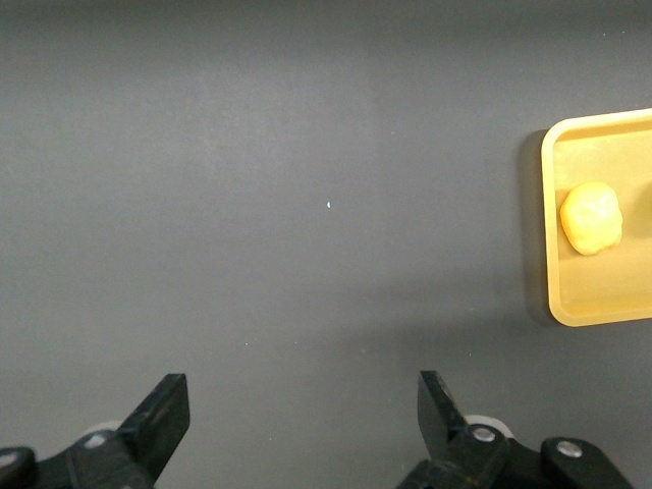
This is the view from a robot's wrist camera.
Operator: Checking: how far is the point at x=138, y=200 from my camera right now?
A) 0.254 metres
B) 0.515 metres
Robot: B
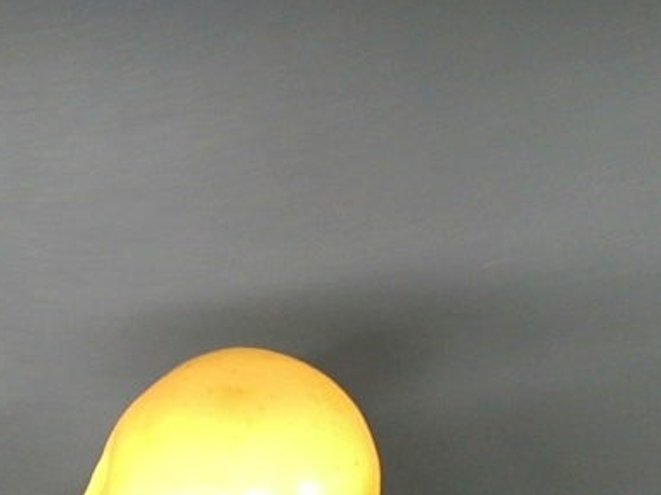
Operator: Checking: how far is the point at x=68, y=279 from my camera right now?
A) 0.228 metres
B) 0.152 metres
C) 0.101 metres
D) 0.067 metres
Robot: A
